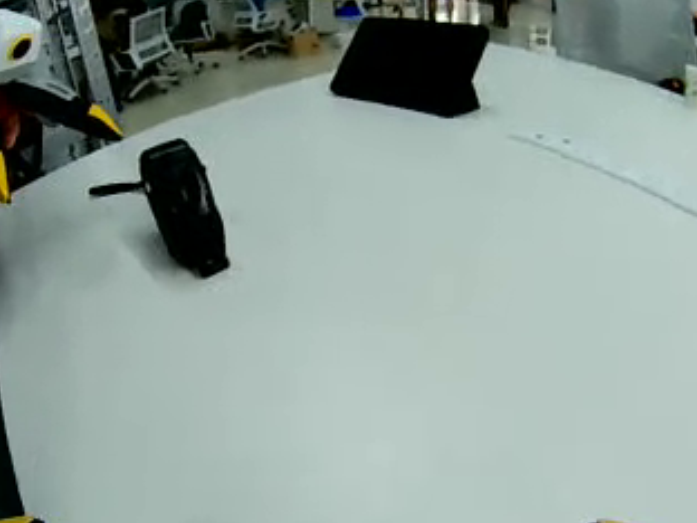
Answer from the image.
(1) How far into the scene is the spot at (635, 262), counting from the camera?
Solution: 30 centimeters
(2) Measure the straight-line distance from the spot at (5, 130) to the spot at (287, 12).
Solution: 457 centimeters
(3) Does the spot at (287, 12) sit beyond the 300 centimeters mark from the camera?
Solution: yes
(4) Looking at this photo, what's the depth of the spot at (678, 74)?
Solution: 96 centimeters
